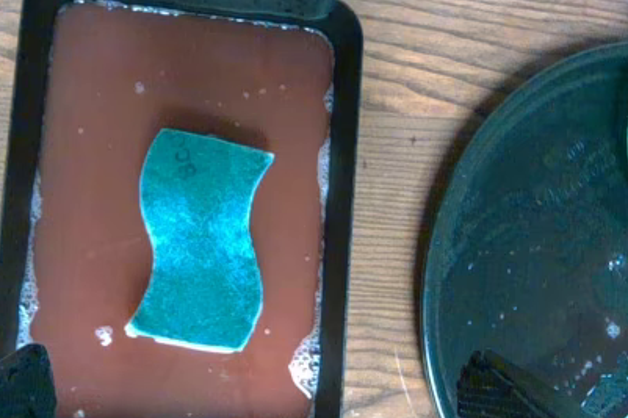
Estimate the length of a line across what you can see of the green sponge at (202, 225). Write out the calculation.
True size: about 12.0 cm
Edge pixels: (192, 347), (210, 136)
Size in the image = sqrt((210 - 192)^2 + (347 - 136)^2) = 212 px
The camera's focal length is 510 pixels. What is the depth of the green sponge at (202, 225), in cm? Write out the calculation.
Depth = focal length * true size / size in the image = 510 * 12.0 / 212 = 28.9 cm
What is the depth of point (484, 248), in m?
0.33
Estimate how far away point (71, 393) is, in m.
0.29
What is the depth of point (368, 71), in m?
0.34
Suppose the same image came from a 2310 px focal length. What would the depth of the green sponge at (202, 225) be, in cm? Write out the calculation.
Depth = focal length * true size / size in the image = 2310 * 12.0 / 212 = 130.8 cm
